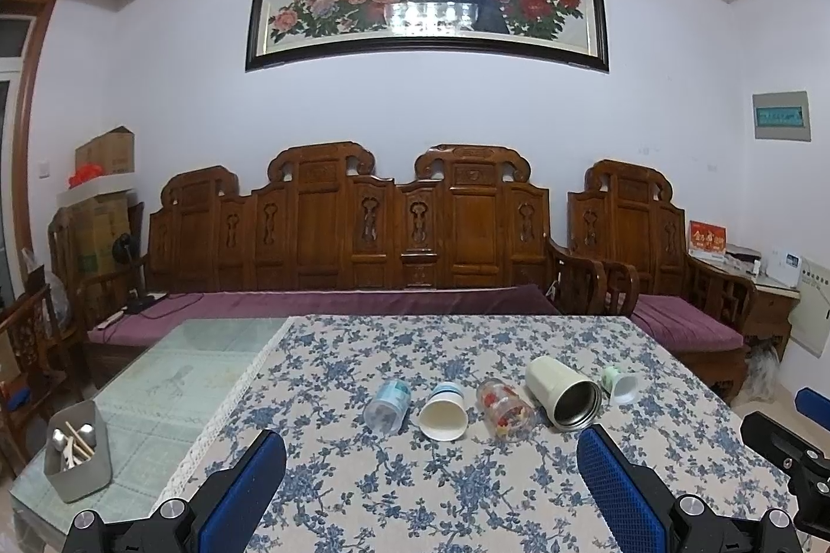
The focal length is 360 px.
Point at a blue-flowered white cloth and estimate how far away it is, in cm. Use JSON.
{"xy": [404, 552], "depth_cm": 34.4}
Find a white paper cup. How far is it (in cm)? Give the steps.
Pixel: (444, 418)
Opposite edges: (427, 400), (467, 426)
Size in the image = sqrt((467 - 427)**2 + (426 - 400)**2) = 48 px
Actual size ~ 7.0 cm
Distance from the camera = focal length * actual size / size in the image = 360 * 7.0 / 48 = 52.5 cm
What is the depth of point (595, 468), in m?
0.10
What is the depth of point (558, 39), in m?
1.28
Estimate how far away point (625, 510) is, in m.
0.08
